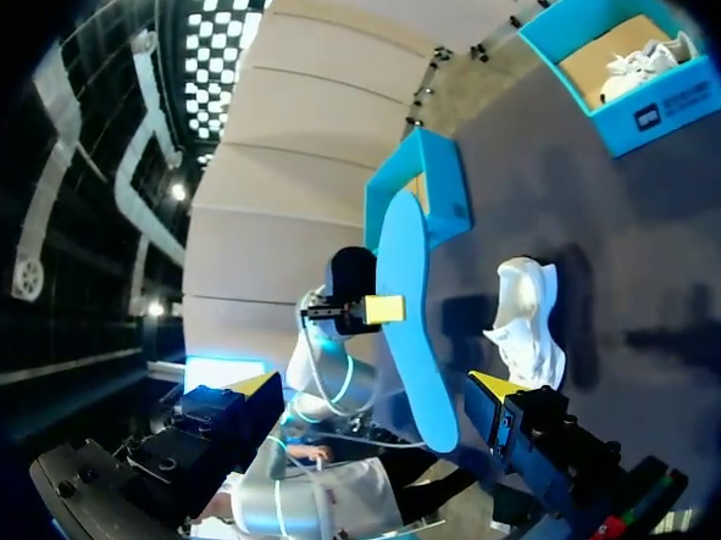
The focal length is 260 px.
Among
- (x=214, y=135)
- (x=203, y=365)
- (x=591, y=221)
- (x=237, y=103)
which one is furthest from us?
(x=214, y=135)

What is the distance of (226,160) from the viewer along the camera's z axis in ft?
6.18

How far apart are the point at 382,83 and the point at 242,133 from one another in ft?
4.76

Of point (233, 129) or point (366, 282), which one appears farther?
point (233, 129)

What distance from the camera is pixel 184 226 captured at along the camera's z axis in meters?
5.35

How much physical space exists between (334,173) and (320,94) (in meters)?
0.84

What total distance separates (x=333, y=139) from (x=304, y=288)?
4.748ft

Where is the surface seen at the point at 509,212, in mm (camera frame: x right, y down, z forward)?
(333, -134, 502)

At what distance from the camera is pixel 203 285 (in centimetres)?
171.9

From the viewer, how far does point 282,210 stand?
1904 millimetres

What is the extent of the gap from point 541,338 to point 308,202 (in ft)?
6.44

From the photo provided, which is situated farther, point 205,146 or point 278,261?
point 205,146

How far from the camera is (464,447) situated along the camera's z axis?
508mm

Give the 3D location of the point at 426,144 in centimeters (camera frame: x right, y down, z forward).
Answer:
(17.3, -34.3, 62.3)

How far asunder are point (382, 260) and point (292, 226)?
178.9cm

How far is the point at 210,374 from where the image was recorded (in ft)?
5.14

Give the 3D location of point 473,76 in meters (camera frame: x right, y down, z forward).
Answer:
(0.915, -1.658, 1.551)

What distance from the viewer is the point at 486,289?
1.807ft

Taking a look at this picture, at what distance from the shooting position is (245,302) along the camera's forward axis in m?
1.85

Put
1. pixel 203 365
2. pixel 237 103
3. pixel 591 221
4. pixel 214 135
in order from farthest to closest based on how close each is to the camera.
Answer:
pixel 214 135
pixel 237 103
pixel 203 365
pixel 591 221

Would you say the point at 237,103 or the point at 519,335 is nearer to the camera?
the point at 519,335

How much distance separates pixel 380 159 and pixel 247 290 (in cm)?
181.0

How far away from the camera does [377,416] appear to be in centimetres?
96.0
